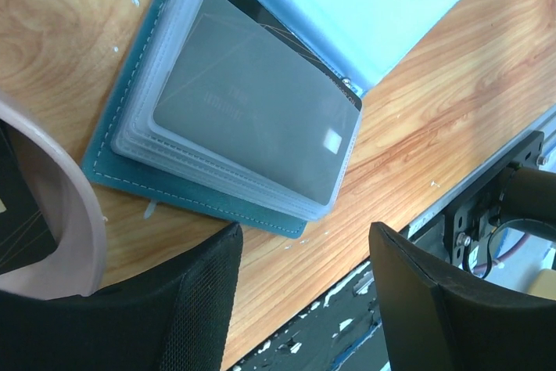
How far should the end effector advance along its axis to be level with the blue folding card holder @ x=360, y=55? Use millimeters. 61mm
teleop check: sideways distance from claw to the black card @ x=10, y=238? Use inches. Left by 2.8in
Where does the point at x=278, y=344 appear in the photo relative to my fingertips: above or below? Below
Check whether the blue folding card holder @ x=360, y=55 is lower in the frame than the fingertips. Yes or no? No
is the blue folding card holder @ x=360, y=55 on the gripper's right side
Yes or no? Yes
